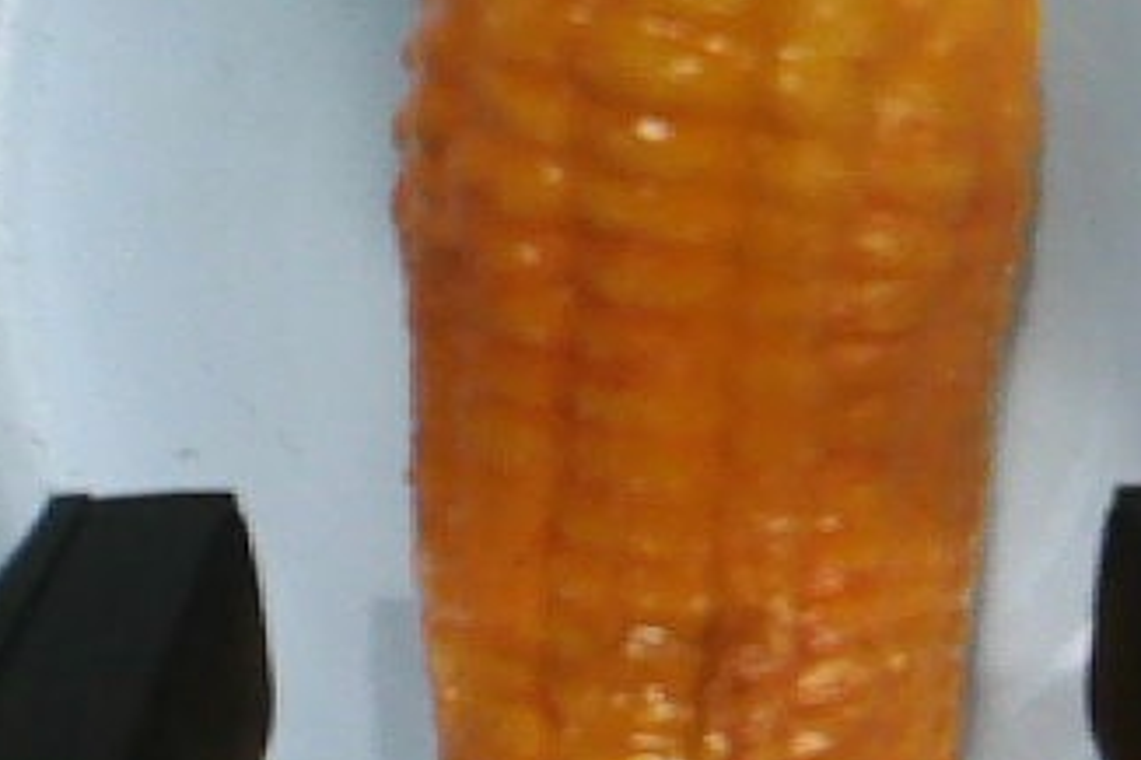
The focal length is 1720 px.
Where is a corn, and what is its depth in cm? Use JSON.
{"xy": [722, 110], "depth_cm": 11.3}
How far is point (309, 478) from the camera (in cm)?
17.6
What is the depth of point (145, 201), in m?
0.177
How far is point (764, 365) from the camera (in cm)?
11.8
